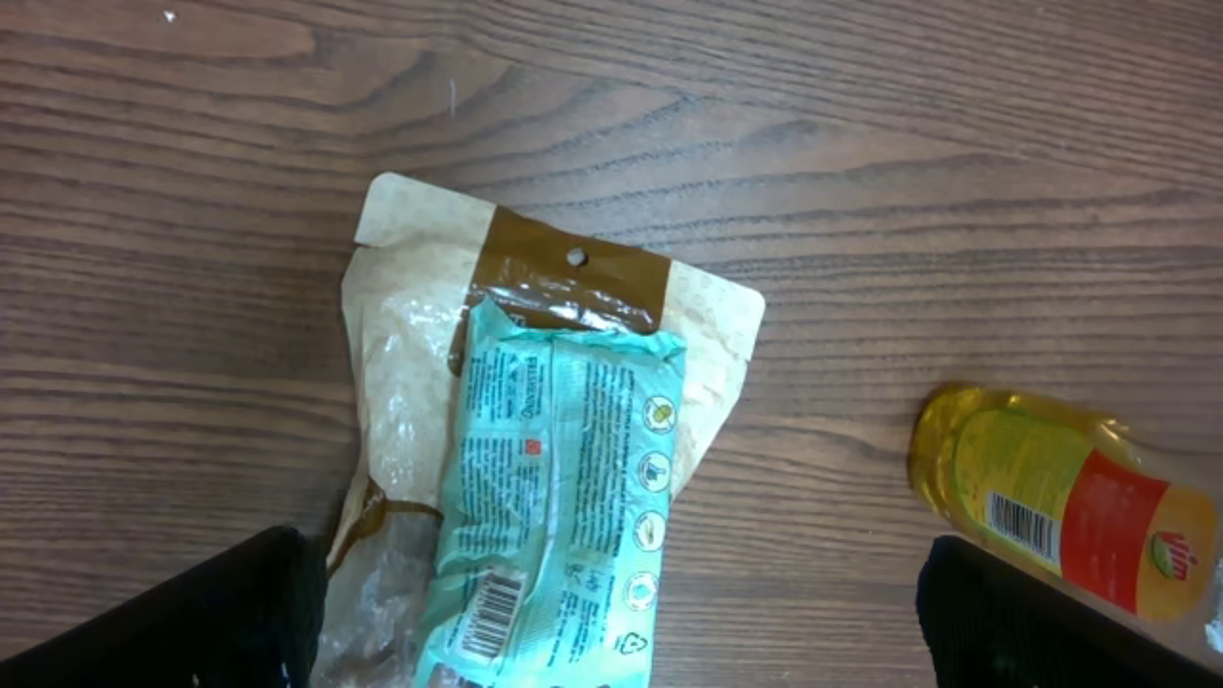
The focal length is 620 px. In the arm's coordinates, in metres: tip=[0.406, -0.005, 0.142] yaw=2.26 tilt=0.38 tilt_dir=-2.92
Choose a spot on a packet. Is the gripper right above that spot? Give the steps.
Packet: at (557, 480)
Going straight down, the gripper lands at: (551, 410)
Gap right in the picture ≈ 0.002 m
Gap up in the picture ≈ -0.023 m
Picture right, in the arm's axes = (cos(yaw), sin(yaw)) = (cos(2.26), sin(2.26)) = (-0.636, 0.772)
Picture up, in the arm's axes = (-sin(yaw), cos(yaw)) = (-0.772, -0.636)
Move = gap right × picture right + gap up × picture up = 0.002 × (-0.636, 0.772) + (-0.023) × (-0.772, -0.636) = (0.016, 0.016) m
New position = tip + move = (0.406, -0.005) + (0.016, 0.016) = (0.422, 0.011) m
Length of the move = √(0.016² + 0.016²) = 0.023 m
Lined up (within 0.02 m)? 0.023 ≥ 0.02, so no
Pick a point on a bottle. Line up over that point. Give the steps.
Bottle: at (1061, 505)
Going straight down, the gripper lands at: (551, 410)
Gap right in the picture ≈ 0.175 m
Gap up in the picture ≈ -0.034 m
Picture right, in the arm's axes = (cos(yaw), sin(yaw)) = (cos(2.26), sin(2.26)) = (-0.636, 0.772)
Picture up, in the arm's axes = (-sin(yaw), cos(yaw)) = (-0.772, -0.636)
Move = gap right × picture right + gap up × picture up = 0.175 × (-0.636, 0.772) + (-0.034) × (-0.772, -0.636) = (-0.085, 0.157) m
New position = tip + move = (0.406, -0.005) + (-0.085, 0.157) = (0.321, 0.152) m
Length of the move = √((-0.085)² + 0.157²) = 0.179 m
Already lined up (within 0.02 m)? 0.179 ≥ 0.02, so no
